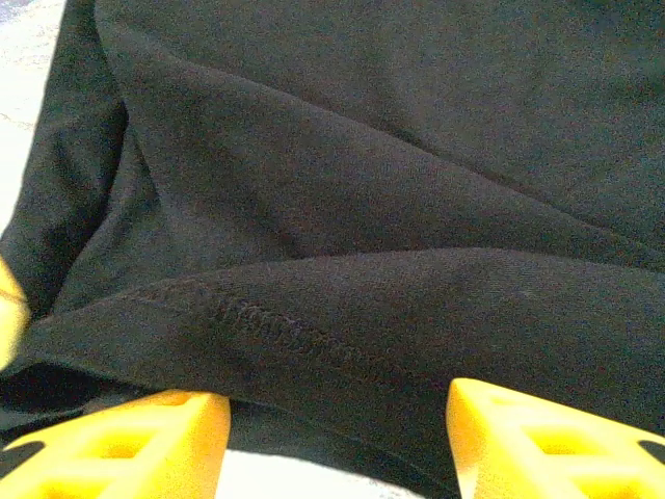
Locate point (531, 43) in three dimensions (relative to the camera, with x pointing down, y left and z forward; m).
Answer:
(-0.096, -0.092, 0.190)

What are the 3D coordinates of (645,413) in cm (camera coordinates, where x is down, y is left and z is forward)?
(4.7, -8.7, 11.3)

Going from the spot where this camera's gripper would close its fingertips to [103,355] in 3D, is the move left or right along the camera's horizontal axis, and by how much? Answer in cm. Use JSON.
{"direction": "left", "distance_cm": 4.6}

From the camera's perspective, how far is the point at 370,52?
8.34 inches

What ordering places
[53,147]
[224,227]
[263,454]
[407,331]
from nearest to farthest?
[407,331] < [263,454] < [224,227] < [53,147]

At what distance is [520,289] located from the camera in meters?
0.113

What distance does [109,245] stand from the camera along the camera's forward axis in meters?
0.197

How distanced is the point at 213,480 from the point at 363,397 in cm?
3.9

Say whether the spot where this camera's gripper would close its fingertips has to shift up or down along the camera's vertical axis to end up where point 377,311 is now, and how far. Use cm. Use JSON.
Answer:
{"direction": "up", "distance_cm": 1.9}

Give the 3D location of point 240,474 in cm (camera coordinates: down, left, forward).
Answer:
(9.3, 3.9, 16.4)

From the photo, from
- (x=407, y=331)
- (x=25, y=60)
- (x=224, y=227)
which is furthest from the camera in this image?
(x=25, y=60)

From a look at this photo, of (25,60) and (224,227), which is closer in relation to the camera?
(224,227)

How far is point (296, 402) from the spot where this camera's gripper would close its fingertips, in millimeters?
11

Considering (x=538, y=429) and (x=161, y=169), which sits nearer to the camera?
(x=538, y=429)

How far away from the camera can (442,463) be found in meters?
0.115

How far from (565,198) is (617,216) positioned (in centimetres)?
2.0

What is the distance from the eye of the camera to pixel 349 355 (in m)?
0.100

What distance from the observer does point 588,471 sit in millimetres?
58

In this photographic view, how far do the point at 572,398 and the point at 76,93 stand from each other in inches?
10.52

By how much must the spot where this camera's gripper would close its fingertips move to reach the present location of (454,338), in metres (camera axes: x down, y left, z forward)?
(-0.010, -0.031, 0.016)

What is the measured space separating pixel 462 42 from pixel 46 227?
222mm

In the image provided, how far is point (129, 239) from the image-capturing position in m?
0.199

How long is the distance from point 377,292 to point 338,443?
75 millimetres

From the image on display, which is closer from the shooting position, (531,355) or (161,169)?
(531,355)

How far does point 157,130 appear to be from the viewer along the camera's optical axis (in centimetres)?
19.5

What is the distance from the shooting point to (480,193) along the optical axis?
0.158 metres
